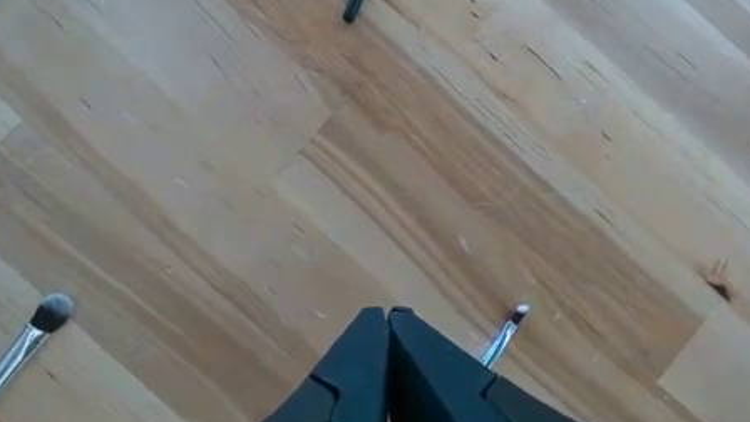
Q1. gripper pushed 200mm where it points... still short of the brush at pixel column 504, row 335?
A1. No

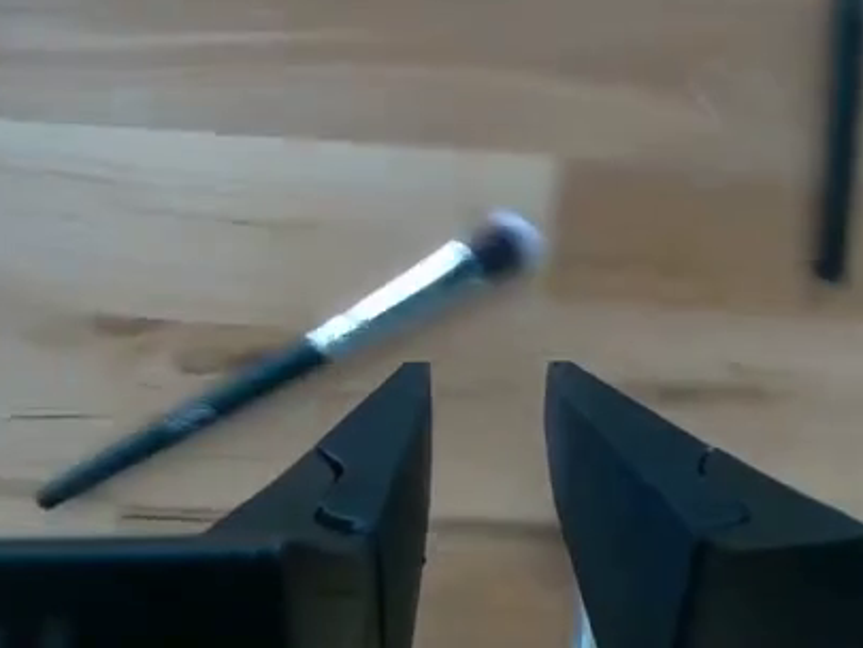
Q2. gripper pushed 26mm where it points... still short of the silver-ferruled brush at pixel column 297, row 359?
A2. Yes

